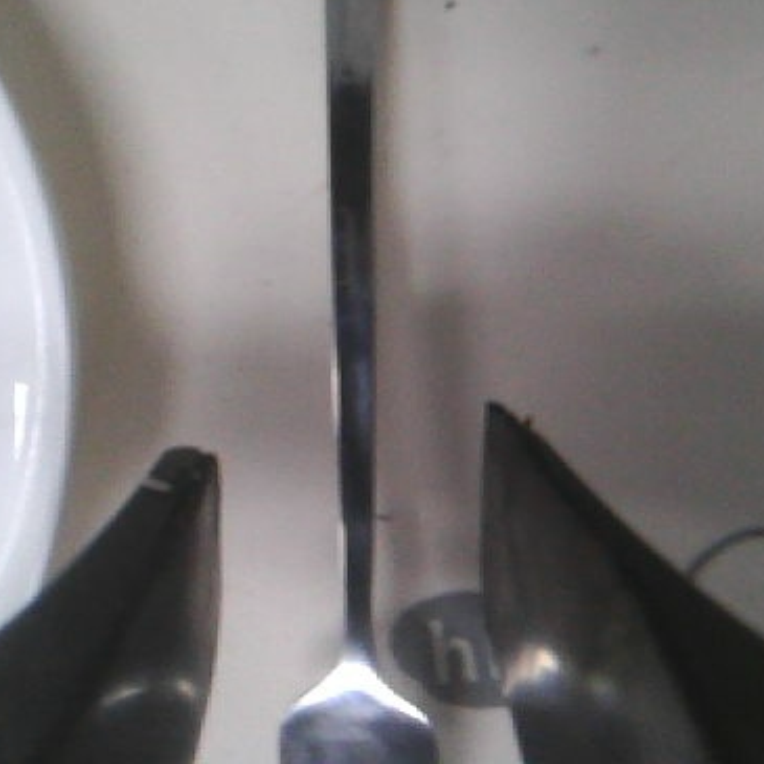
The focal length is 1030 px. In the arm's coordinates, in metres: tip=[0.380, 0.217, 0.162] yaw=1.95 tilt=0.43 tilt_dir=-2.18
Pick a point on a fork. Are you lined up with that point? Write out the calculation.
Fork: at (348, 285)
Spot straight below the gripper: (427, 444)
Error right in the image ≈ -0.011 m
Error up in the image ≈ 0.025 m
Image right, in the arm's axes = (cos(yaw), sin(yaw)) = (cos(1.95), sin(1.95)) = (-0.370, 0.929)
Image up, in the arm's axes = (-sin(yaw), cos(yaw)) = (-0.929, -0.370)
Move = error right * image right + error up * image up = -0.011 * (-0.370, 0.929) + 0.025 * (-0.929, -0.370) = (-0.019, -0.019) m
New position = tip + move = (0.380, 0.217) + (-0.019, -0.019) = (0.361, 0.198) m
Distance to move = sqrt((-0.019)^2 + (-0.019)^2) = 0.027 m
Lined up (within 0.02 m)? 0.027 >= 0.02, so no
